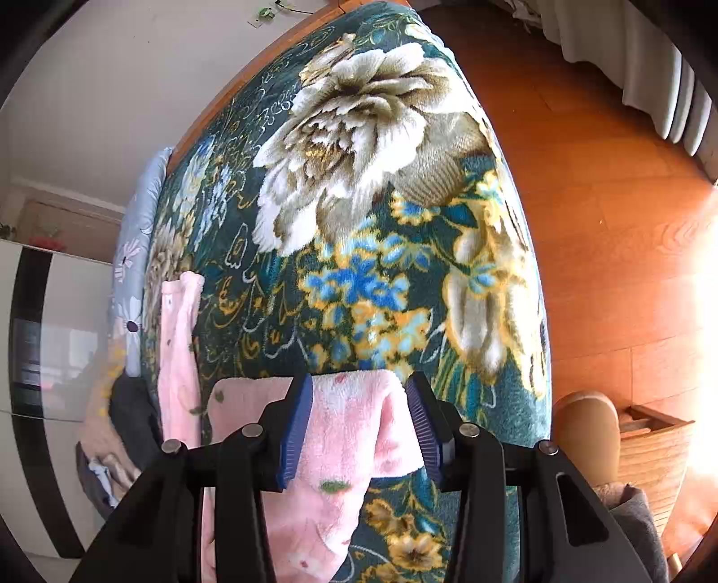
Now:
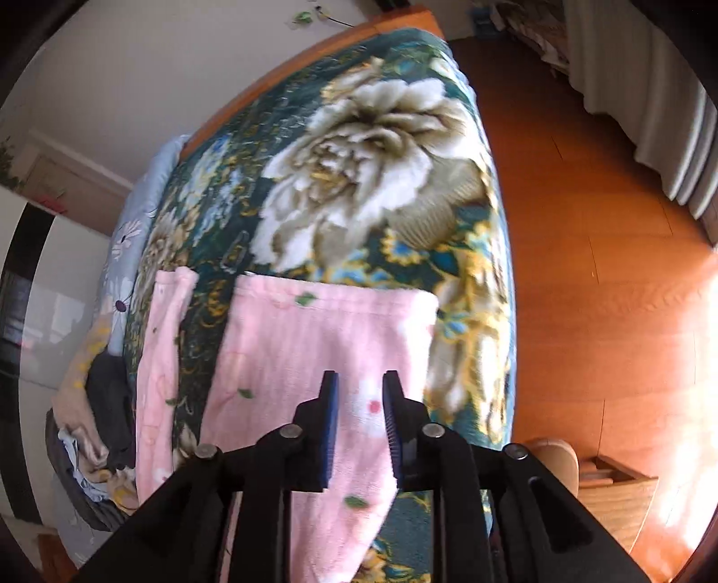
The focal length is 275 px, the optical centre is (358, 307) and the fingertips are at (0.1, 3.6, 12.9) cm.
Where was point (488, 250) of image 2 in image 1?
[501, 198]
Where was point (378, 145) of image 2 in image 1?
[367, 113]
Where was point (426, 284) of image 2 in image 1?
[443, 240]
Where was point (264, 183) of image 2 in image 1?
[256, 173]
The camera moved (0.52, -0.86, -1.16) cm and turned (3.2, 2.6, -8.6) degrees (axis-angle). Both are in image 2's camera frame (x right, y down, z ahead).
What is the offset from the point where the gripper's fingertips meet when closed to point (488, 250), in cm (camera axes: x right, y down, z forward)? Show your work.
In image 1: (501, 198)
Lens distortion: too large to triangulate
Depth by eye ≈ 16.1 cm
Right of the camera ≈ 8.5 cm
Down from the camera ≈ -3.7 cm
Offset = (right, down, depth) − fingertips = (8.5, -3.7, 16.1) − (0.1, 3.6, 12.9) = (8.4, -7.3, 3.2) cm
Between the fingers? no
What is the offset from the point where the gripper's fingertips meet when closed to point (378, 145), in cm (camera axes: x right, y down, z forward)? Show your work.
In image 1: (367, 113)
Lens distortion: too large to triangulate
Depth by eye ≈ 21.5 cm
Right of the camera ≈ 1.8 cm
Down from the camera ≈ -14.5 cm
Offset = (right, down, depth) − fingertips = (1.8, -14.5, 21.5) − (0.1, 3.6, 12.9) = (1.7, -18.1, 8.6) cm
Between the fingers? no
